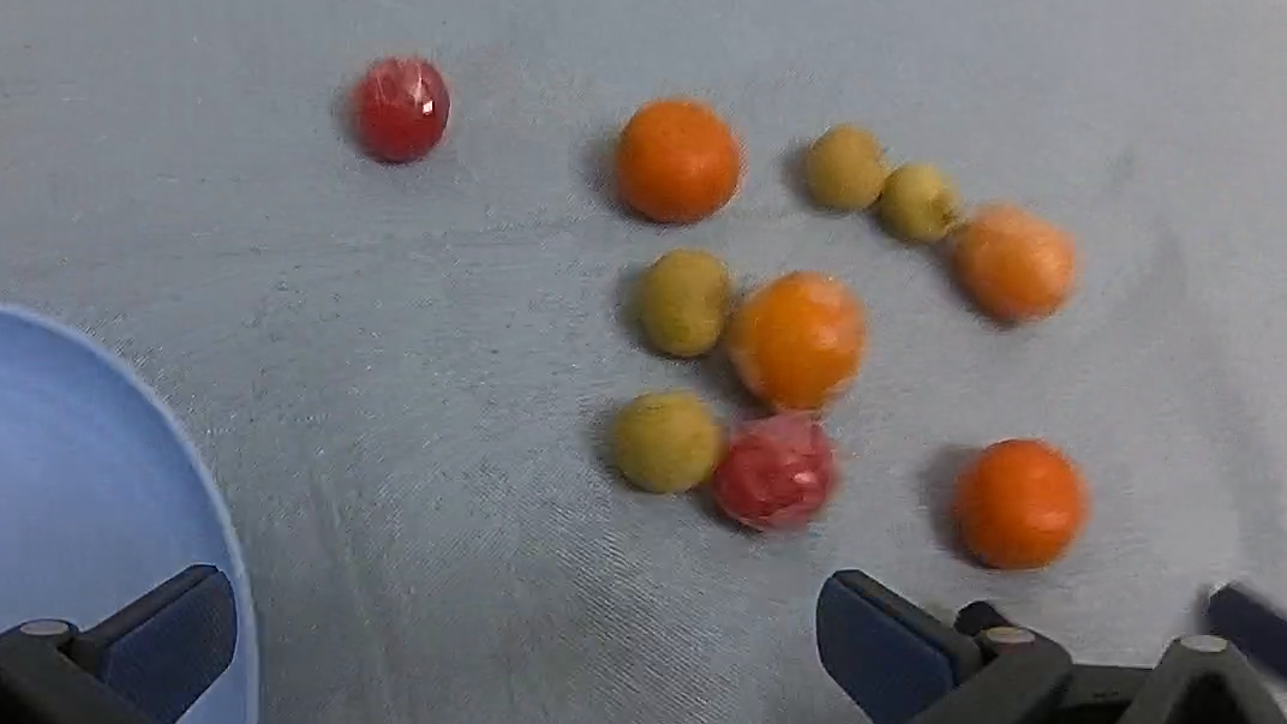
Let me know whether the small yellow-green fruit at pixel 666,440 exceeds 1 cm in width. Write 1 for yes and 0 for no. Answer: 1
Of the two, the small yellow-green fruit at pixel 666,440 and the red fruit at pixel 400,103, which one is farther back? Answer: The red fruit.
